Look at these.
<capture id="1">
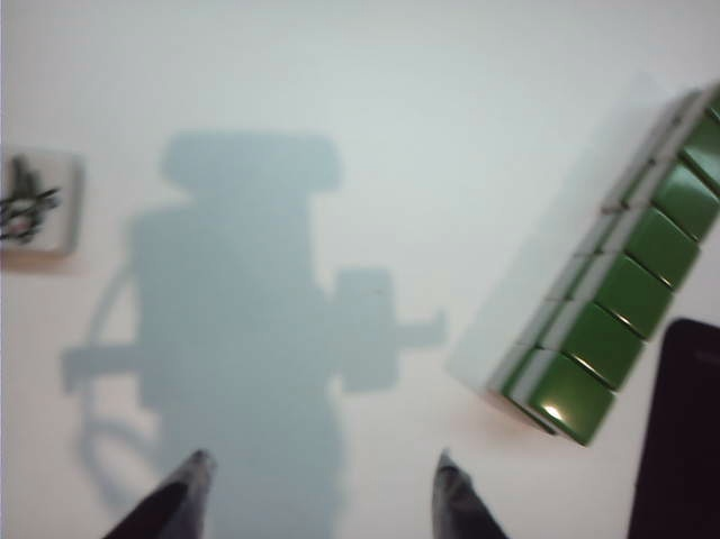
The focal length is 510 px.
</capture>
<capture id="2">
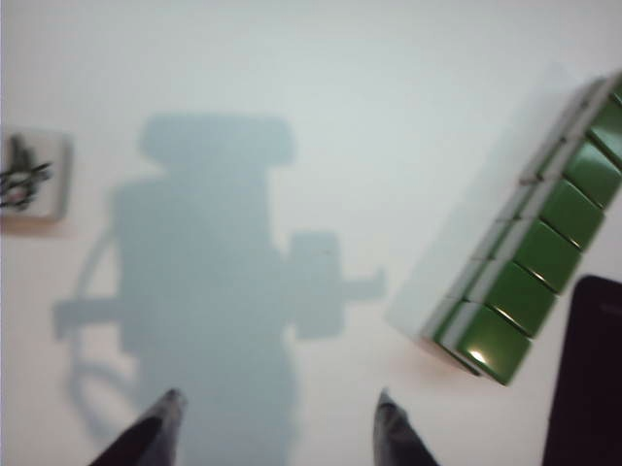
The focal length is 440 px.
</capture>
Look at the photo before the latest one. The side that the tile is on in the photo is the right.
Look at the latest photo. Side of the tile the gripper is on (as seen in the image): left
